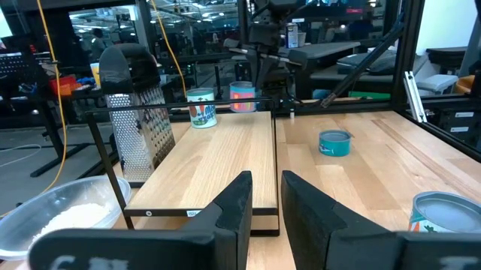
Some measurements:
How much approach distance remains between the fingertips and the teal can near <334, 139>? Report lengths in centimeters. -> 38.3 centimeters in the pointing direction.
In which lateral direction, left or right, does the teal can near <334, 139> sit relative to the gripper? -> Looks like right.
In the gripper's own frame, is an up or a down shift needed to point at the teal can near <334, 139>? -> Move the gripper down.
